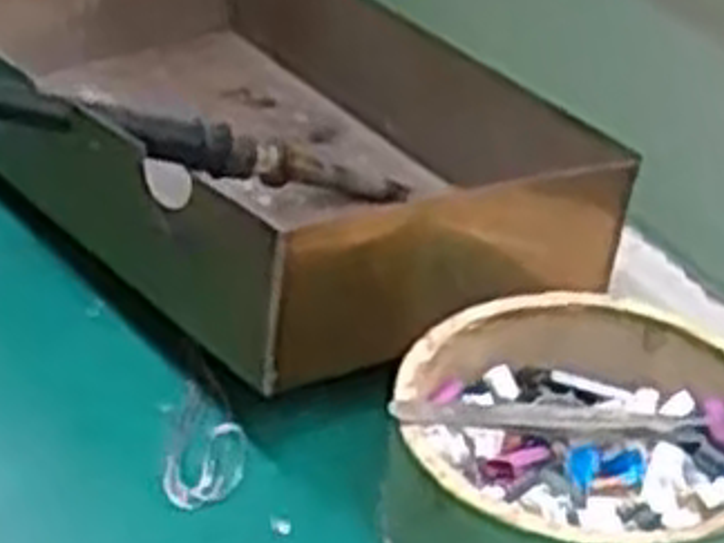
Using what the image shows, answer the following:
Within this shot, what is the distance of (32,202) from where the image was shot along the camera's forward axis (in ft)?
1.981

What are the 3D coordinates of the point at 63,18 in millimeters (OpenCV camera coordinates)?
(-144, -122, 748)

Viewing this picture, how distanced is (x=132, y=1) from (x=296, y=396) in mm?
285

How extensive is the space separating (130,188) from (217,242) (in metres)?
0.041

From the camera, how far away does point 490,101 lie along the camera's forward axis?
23.67 inches

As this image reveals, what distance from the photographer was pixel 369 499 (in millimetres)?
494

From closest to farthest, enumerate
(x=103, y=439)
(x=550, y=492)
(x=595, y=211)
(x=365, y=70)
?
(x=550, y=492) → (x=103, y=439) → (x=595, y=211) → (x=365, y=70)

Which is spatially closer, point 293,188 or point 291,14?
point 293,188

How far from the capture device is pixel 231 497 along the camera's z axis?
500 mm

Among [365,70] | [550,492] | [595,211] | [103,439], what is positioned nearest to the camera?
[550,492]

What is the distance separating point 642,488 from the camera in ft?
1.545

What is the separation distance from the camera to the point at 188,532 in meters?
0.490

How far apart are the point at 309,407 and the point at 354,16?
24.1 cm

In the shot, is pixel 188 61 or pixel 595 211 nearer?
pixel 595 211

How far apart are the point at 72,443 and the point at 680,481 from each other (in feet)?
0.655

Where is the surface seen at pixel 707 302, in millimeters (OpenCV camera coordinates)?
(136, 12, 603)

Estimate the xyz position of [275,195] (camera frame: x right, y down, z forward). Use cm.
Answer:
(-3.4, -3.0, 61.8)

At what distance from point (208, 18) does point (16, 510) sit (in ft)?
1.034

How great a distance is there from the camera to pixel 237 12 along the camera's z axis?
734mm

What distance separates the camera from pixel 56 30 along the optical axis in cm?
75.4

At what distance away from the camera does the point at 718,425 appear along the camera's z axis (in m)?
0.490

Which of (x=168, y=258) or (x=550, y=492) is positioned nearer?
(x=550, y=492)

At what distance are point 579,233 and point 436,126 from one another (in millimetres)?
85
